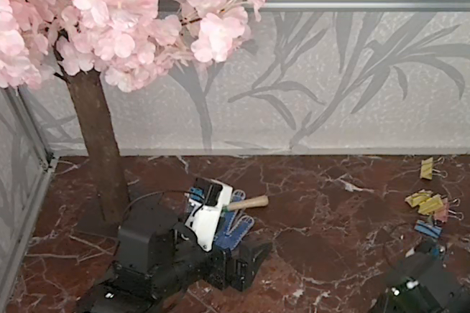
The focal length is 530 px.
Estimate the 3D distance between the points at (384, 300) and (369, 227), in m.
0.42
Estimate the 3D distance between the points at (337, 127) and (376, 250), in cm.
31.9
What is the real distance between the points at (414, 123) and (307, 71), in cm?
29.0
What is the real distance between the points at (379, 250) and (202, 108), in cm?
49.7
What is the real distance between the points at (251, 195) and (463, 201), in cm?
46.1
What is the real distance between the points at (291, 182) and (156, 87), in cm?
35.9
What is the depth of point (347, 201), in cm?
114.9
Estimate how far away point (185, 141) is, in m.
1.25
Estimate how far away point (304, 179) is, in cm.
118.9
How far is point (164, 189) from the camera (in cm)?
117.2
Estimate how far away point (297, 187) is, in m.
1.17
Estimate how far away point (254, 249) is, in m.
0.71
